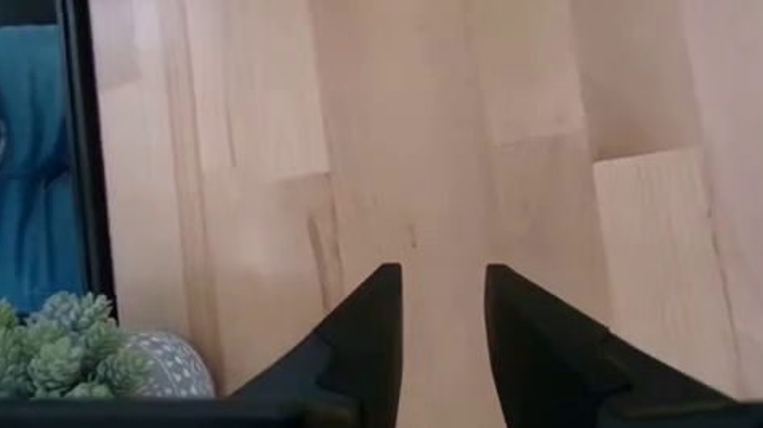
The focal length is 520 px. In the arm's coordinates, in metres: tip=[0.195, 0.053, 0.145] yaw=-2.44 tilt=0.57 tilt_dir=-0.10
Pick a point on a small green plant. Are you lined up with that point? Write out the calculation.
Small green plant: pixel (58, 356)
Going straight down, the gripper lands at: (549, 251)
Gap right in the picture ≈ -0.212 m
Gap up in the picture ≈ -0.053 m
Picture right, in the arm's axes = (cos(yaw), sin(yaw)) = (cos(-2.44), sin(-2.44)) = (-0.764, -0.645)
Picture up, in the arm's axes = (-sin(yaw), cos(yaw)) = (0.645, -0.764)
Move = gap right · picture right + gap up · picture up = -0.212 · (-0.764, -0.645) + (-0.053) · (0.645, -0.764) = (0.128, 0.177) m
Target = tip + move = (0.195, 0.053) + (0.128, 0.177) = (0.323, 0.230) m
Distance to move = √(0.128² + 0.177²) = 0.218 m
Lined up (within 0.02 m)? 0.218 ≥ 0.02, so no
